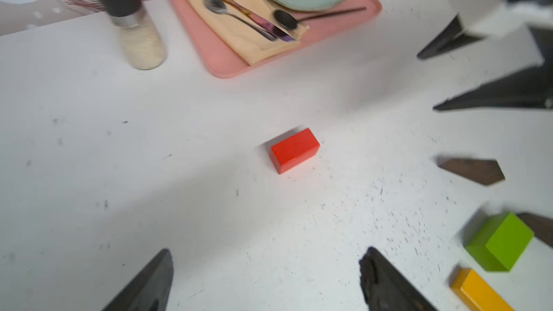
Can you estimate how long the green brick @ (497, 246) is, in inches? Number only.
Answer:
2.7
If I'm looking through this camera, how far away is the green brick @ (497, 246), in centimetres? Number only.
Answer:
25.5
